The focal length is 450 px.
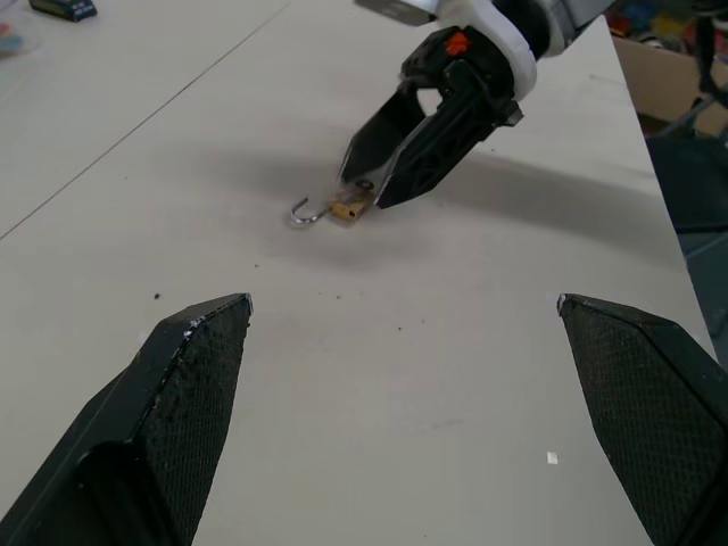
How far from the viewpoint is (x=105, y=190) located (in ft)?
0.842

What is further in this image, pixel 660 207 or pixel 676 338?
pixel 660 207

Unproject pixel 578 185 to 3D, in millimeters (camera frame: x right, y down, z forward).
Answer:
(161, -66, 332)

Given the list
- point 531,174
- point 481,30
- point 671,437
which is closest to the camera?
point 671,437

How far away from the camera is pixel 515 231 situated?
0.283 meters

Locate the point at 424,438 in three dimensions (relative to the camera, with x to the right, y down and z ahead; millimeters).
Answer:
(26, 68, 186)

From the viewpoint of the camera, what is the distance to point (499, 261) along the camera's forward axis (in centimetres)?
26.2

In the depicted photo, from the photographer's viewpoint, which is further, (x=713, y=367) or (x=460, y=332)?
(x=460, y=332)

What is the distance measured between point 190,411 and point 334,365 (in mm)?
135

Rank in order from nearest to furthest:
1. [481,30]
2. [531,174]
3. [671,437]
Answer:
[671,437]
[481,30]
[531,174]

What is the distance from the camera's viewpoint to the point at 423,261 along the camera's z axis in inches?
9.98

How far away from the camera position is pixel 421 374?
0.677ft

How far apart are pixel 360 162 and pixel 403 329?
0.099 m

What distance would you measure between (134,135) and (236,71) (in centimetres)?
11.8

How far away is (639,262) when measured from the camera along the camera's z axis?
28.5 centimetres

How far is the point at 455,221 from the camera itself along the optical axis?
279 millimetres

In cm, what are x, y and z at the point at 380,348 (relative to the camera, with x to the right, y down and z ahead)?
(0.8, 3.5, 21.3)

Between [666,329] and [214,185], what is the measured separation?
24.8cm

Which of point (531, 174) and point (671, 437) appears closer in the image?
point (671, 437)

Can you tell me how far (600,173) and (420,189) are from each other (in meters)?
0.205

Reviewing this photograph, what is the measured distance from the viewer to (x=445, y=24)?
0.733 ft

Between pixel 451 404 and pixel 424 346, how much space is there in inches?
1.22

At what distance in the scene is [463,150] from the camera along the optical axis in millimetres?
221
